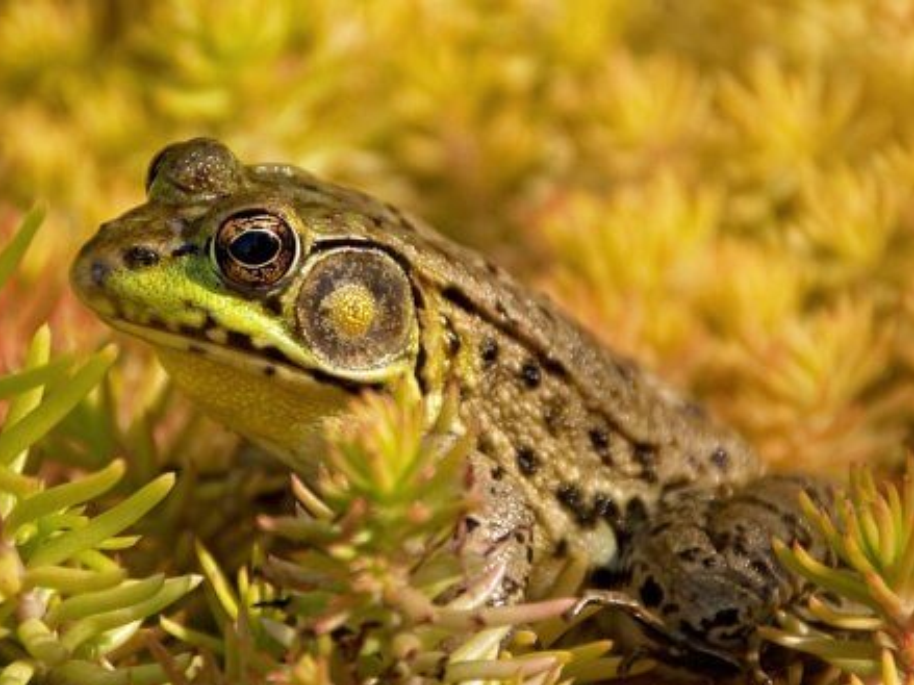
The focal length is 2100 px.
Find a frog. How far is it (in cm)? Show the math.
Position in the image: (465, 332)
Endpoints: (134, 207), (796, 594)
Apparent size = √((796 - 134)² + (594 - 207)²) = 767 px
Actual size ≈ 7.6 cm
Depth = focal length · actual size / apparent size = 2100 · 7.6 / 767 = 20.8 cm
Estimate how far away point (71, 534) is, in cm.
15.7
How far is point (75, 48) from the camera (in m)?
0.252
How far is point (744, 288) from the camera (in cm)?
22.2
